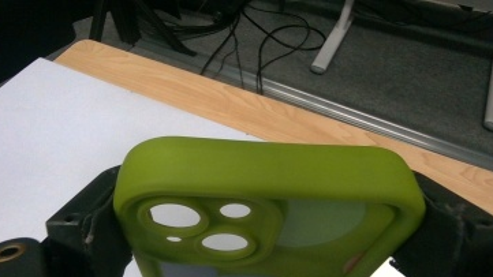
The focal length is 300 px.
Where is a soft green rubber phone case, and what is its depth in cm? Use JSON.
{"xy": [264, 223], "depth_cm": 7.4}
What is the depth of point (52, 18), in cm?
124.3
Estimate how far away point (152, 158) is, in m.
0.07
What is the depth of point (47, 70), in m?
0.50
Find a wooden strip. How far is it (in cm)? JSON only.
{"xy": [280, 123], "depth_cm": 45.5}
